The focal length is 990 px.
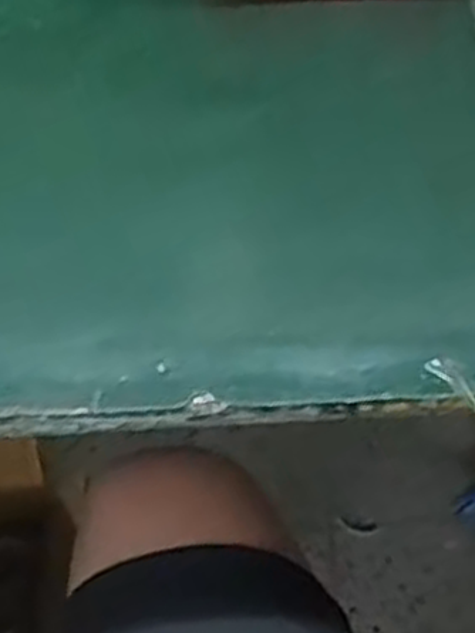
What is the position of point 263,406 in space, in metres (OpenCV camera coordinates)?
(0.008, 0.027, 0.307)

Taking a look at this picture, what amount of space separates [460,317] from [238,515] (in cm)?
24.8

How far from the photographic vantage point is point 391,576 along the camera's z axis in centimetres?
102.9

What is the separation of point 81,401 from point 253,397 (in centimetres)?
5.2

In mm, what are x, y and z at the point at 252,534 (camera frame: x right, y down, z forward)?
(8, 114, 537)

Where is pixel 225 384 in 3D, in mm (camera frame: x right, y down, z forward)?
(-4, 20, 307)

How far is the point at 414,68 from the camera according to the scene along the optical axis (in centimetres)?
36.5

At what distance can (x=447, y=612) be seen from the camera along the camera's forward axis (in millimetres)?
1027

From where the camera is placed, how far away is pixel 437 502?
103.3 centimetres

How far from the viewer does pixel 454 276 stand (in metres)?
0.333

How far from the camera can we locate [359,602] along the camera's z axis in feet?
3.360

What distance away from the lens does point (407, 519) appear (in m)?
1.035

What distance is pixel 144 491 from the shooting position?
1.763 feet

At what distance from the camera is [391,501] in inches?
40.75
